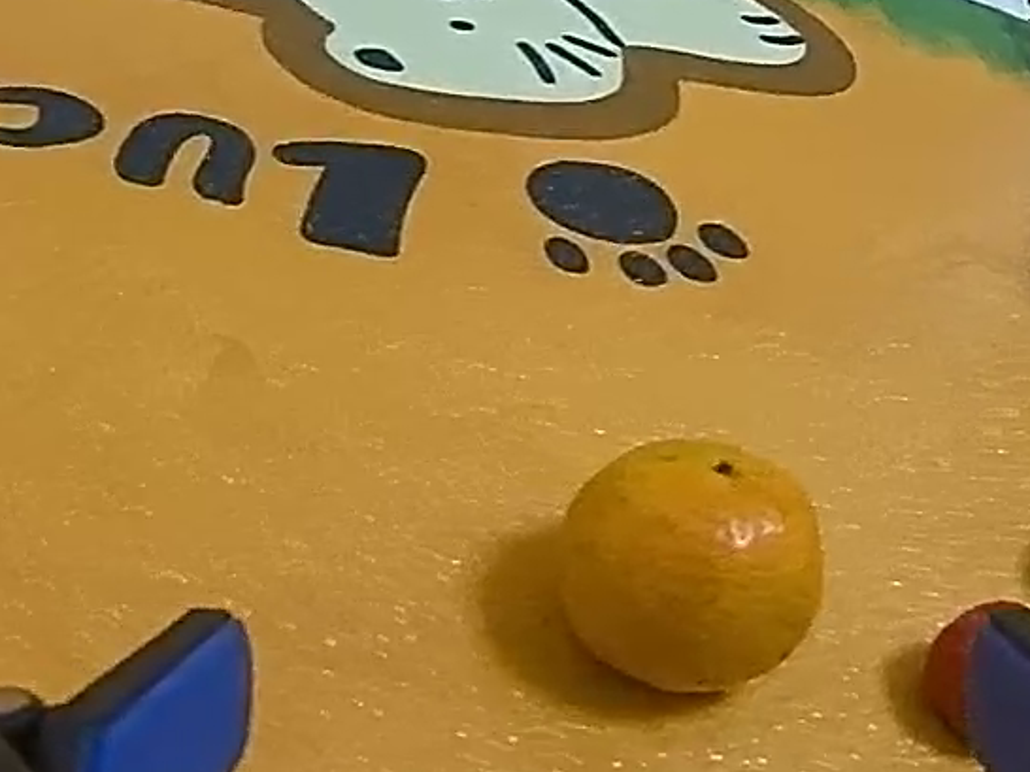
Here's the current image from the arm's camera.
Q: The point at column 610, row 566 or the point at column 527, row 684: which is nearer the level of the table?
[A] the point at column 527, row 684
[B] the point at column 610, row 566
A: A
